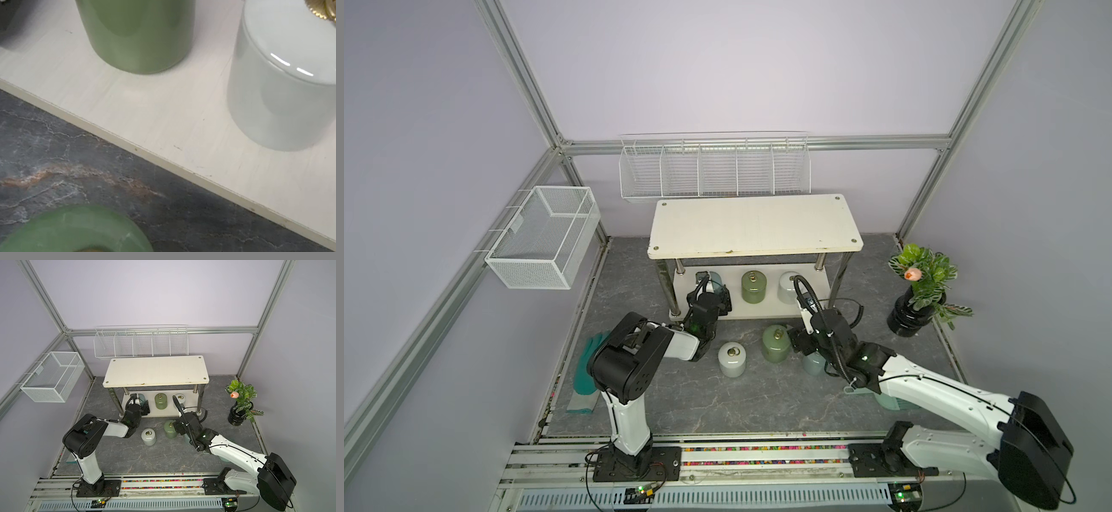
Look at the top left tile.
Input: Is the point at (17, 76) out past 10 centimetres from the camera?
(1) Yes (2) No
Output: (1)
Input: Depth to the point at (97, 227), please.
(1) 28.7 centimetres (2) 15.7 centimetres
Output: (2)
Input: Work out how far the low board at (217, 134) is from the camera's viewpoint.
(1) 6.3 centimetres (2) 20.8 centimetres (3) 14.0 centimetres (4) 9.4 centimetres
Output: (2)
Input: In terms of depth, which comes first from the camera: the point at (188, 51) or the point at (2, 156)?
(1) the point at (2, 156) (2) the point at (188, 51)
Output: (2)
